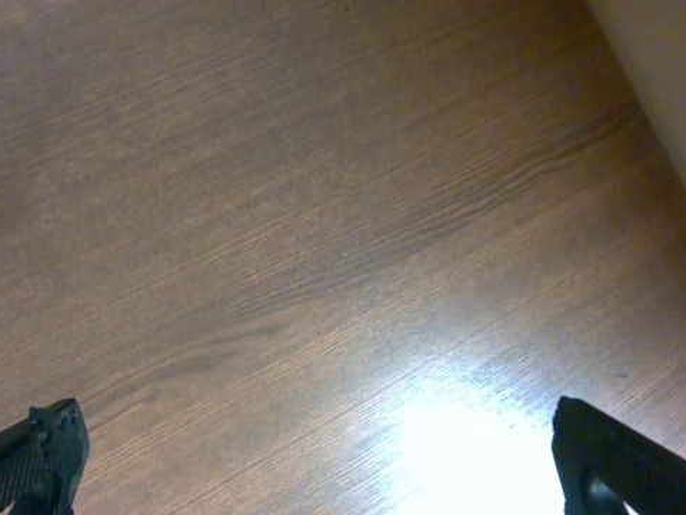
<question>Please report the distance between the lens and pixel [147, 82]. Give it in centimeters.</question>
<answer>Roughly 32 cm from the viewpoint.</answer>
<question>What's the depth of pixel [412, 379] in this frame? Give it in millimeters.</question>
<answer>About 348 mm.</answer>
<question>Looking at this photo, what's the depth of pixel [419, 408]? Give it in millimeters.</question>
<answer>I'd say 347 mm.</answer>
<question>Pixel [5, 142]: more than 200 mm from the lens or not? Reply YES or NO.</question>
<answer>YES</answer>
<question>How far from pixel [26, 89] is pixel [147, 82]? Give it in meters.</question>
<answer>About 0.08 m, straight-line.</answer>
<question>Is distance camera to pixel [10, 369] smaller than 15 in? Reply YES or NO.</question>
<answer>YES</answer>
